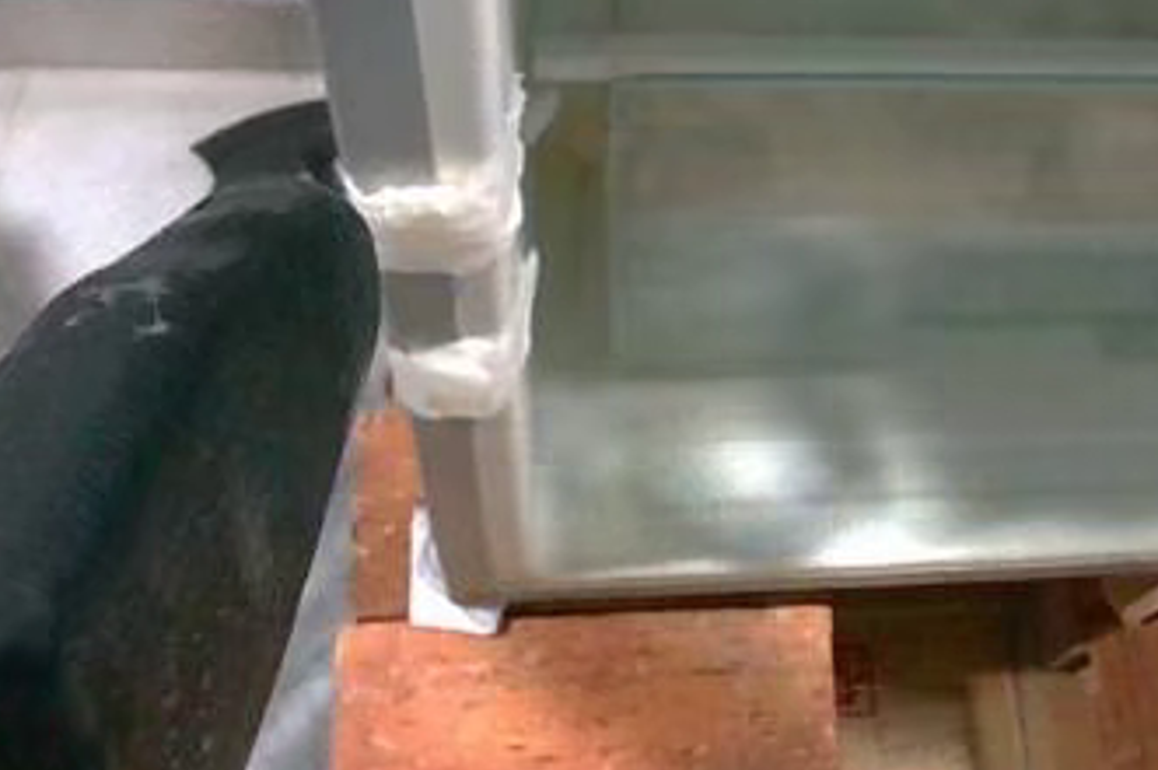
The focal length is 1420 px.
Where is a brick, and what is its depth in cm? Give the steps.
Location: (585, 729)
Opposite edges: (332, 757), (842, 748)
Apparent size = √((842 - 332)² + (757 - 748)²) = 510 px
Real size ≈ 20.3 cm
Depth = focal length · real size / apparent size = 1420 · 20.3 / 510 = 56.5 cm
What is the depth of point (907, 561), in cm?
56.0
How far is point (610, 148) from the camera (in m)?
0.439
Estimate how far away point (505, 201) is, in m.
0.300
